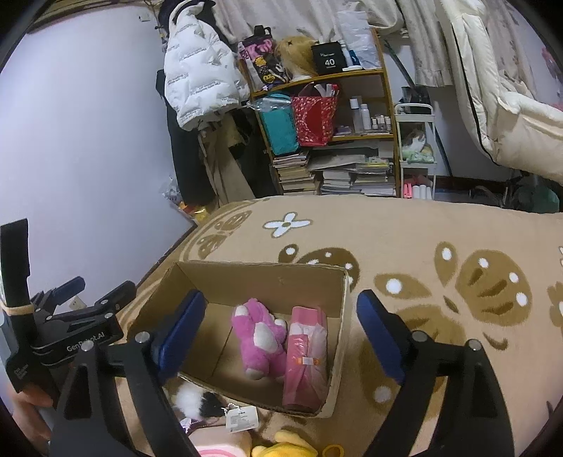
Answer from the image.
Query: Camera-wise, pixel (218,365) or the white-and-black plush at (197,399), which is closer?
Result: The white-and-black plush at (197,399) is closer.
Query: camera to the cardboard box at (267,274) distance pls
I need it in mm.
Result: I'd say 251 millimeters.
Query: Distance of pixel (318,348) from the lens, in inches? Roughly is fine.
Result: It's 9 inches away.
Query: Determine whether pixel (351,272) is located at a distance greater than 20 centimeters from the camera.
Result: Yep.
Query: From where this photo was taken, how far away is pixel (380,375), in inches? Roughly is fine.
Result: It's 8 inches away.
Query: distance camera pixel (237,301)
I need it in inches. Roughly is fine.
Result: That's 13 inches.
